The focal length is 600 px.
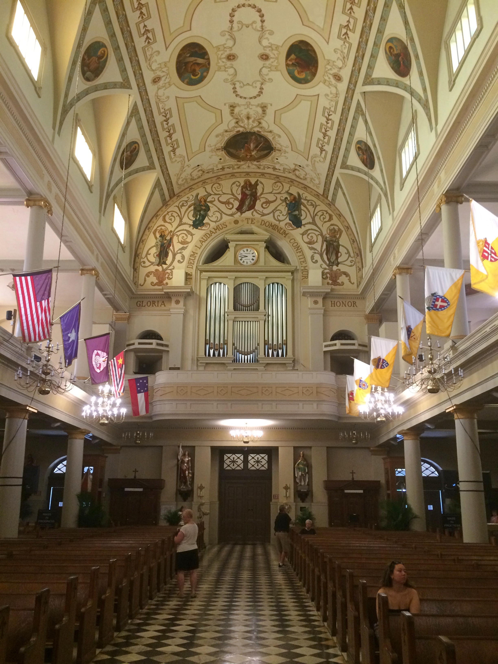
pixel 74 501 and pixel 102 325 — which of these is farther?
pixel 102 325

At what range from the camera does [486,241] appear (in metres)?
9.93

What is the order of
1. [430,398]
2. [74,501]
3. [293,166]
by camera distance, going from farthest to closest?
[293,166]
[74,501]
[430,398]

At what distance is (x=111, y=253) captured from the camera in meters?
21.9

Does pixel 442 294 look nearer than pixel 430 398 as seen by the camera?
Yes

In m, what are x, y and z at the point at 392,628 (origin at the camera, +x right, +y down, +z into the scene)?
(1.35, 2.78, 5.61)

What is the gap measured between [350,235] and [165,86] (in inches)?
414

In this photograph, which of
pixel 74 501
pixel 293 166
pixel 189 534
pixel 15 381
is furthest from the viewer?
pixel 293 166

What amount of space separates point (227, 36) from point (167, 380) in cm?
1207

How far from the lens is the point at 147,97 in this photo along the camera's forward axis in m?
20.5

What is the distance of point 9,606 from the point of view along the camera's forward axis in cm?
536

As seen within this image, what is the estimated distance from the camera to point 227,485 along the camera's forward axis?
2584 cm

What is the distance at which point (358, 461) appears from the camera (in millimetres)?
25328

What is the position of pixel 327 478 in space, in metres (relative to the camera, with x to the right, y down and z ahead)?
(3.27, 6.11, 24.88)

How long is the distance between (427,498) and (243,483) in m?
7.95

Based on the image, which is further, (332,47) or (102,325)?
(102,325)

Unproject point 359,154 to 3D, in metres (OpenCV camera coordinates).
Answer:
(4.06, -6.48, 21.88)

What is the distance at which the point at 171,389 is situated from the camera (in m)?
22.4

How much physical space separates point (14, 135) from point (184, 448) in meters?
15.3

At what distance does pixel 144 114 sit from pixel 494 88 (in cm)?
1281

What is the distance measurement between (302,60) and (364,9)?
141 inches

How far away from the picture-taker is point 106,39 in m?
16.9

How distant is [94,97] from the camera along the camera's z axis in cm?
1786
